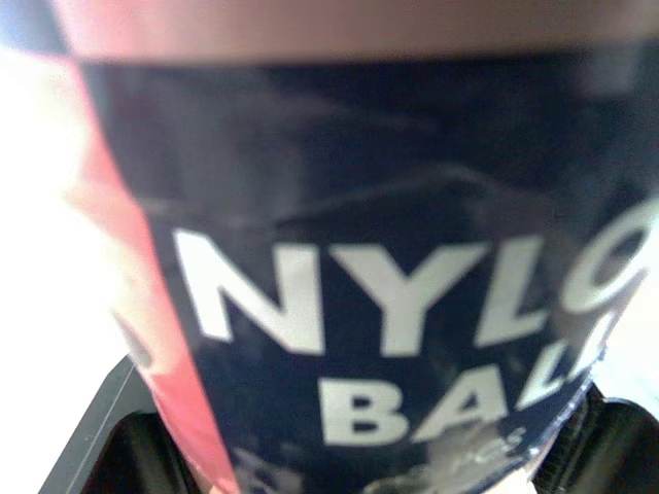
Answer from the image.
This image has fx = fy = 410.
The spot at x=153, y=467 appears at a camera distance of 6.4 centimeters.
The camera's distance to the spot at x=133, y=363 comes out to 6.5 centimeters.
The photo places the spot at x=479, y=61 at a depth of 3.3 centimeters.
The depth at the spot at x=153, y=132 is 3.7 centimeters.
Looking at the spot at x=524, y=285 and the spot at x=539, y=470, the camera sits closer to the spot at x=524, y=285.
